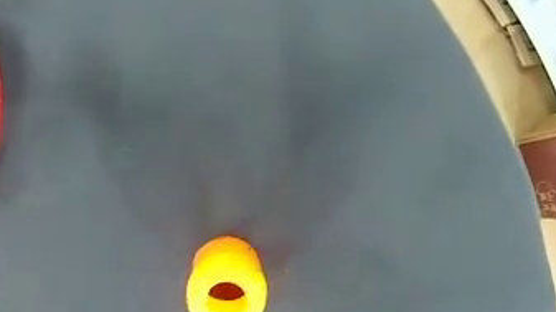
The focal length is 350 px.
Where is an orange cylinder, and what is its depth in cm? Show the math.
Location: (226, 291)
Opposite edges: (187, 286), (266, 286)
Apparent size = 266 - 187 = 79 px
True size ~ 2.8 cm
Distance from the camera = focal length * true size / apparent size = 350 * 2.8 / 79 = 12.4 cm
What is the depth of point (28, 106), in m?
0.167
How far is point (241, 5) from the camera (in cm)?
16.6
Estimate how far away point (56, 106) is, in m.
0.167
